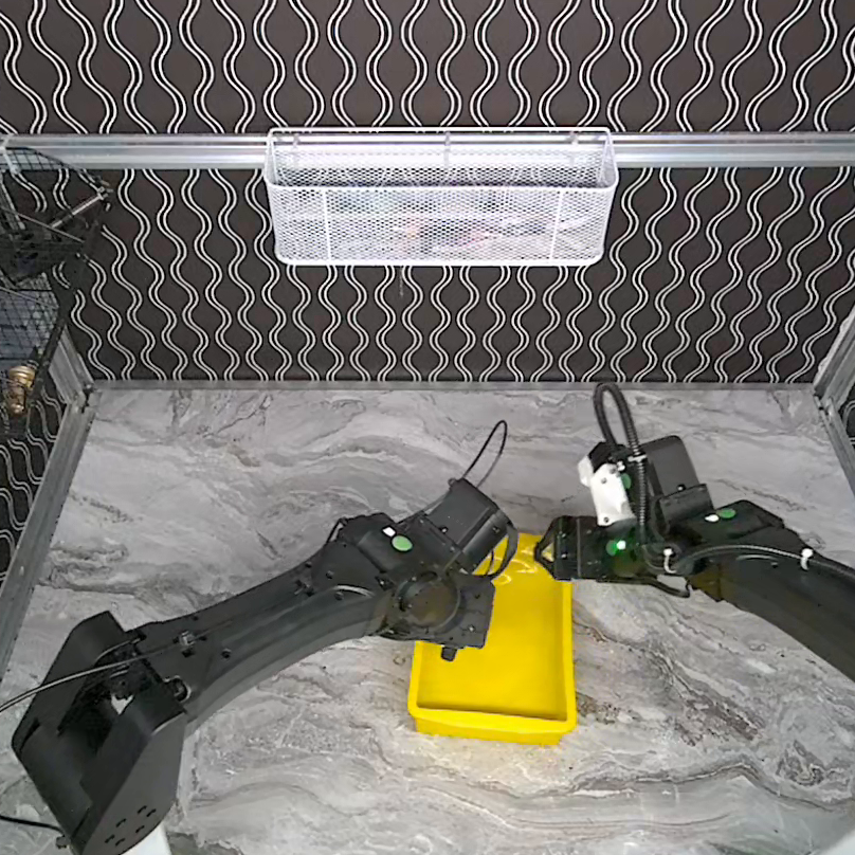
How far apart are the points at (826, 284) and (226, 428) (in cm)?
89.2
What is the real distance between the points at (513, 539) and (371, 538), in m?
0.142
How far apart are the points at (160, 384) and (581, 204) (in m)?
0.727
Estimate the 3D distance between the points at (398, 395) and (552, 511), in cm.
30.6
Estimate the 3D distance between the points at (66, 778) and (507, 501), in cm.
73.0
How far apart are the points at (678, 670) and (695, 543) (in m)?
0.358
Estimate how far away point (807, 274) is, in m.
1.114
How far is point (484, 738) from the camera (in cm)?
87.5
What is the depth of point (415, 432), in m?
1.176
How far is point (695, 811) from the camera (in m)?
0.838
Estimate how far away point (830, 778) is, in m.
0.858
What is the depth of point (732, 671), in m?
0.940
